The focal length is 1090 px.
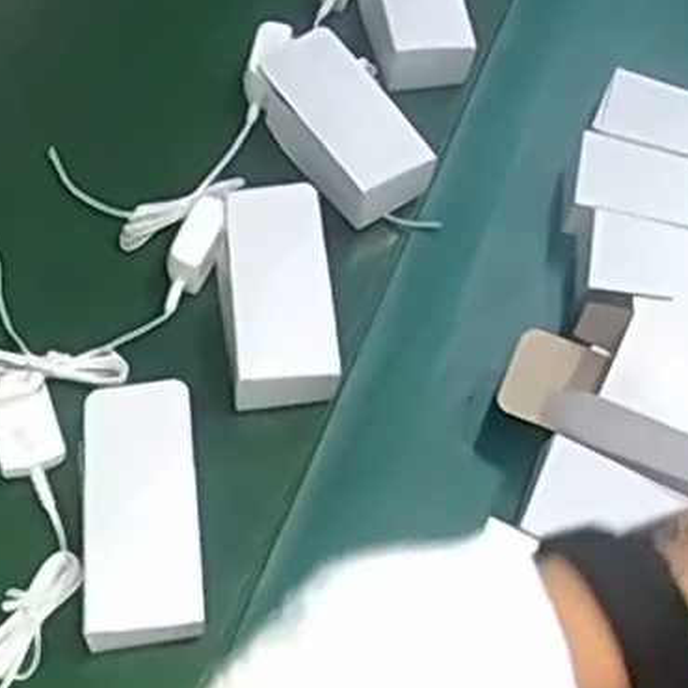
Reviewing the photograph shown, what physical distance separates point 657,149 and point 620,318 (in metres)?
0.174

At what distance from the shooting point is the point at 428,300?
0.754m

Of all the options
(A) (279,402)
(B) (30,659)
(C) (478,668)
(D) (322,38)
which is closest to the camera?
(C) (478,668)

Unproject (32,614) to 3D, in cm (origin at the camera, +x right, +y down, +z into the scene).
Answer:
(-17.6, 15.2, 61.9)

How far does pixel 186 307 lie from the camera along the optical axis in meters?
0.738

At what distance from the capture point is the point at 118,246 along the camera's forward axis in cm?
75.3

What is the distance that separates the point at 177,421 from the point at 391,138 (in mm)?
256

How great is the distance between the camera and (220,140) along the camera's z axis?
0.802m

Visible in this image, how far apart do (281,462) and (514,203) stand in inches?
10.61

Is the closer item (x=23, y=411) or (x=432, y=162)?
(x=23, y=411)

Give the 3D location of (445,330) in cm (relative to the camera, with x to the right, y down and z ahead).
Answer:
(6.9, -1.0, 74.8)

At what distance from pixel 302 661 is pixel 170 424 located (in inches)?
13.75

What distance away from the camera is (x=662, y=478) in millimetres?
653

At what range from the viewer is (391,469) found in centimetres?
70.9

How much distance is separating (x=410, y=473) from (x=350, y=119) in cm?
25.0

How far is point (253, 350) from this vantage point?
718mm

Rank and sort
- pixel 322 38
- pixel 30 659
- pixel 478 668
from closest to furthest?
1. pixel 478 668
2. pixel 30 659
3. pixel 322 38

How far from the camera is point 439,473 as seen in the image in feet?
2.308

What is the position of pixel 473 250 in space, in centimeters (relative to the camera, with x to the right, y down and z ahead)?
(9.3, -6.8, 78.4)

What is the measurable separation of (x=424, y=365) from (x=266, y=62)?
0.837 feet

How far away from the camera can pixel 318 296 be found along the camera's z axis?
2.321 ft

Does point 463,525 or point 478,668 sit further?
point 463,525

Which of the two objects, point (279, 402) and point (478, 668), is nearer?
point (478, 668)
